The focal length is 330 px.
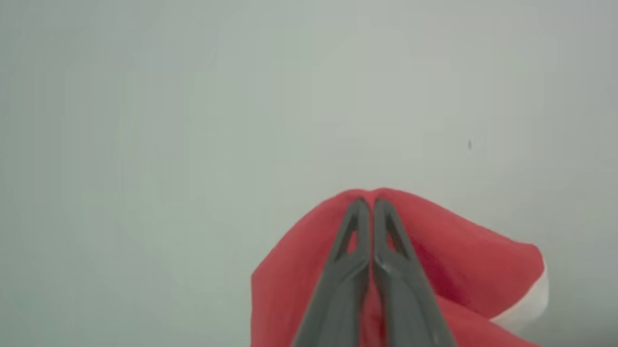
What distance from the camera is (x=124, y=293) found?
0.50 m

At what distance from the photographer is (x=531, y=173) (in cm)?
39.7

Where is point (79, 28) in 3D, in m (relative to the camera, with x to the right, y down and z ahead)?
(-0.256, -0.163, 0.414)

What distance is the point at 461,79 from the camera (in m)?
0.38

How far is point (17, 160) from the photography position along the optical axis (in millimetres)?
464

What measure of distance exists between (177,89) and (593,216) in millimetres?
572

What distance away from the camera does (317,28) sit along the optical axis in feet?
1.26

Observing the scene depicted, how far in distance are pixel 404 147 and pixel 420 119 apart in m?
0.04

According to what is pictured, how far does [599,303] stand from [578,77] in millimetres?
360

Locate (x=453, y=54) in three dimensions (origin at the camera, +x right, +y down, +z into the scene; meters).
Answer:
(0.167, -0.139, 0.372)

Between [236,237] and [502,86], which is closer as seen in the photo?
[502,86]

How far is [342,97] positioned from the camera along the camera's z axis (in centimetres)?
39.9

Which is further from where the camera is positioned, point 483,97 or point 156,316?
point 156,316

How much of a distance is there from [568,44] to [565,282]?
0.34 metres

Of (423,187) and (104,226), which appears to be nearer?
(423,187)

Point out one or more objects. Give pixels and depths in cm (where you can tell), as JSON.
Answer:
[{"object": "held garment", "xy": [467, 260]}, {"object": "pale wall", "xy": [194, 77], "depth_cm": 41.3}]

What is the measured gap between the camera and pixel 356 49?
1.261 feet

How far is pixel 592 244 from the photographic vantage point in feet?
1.36
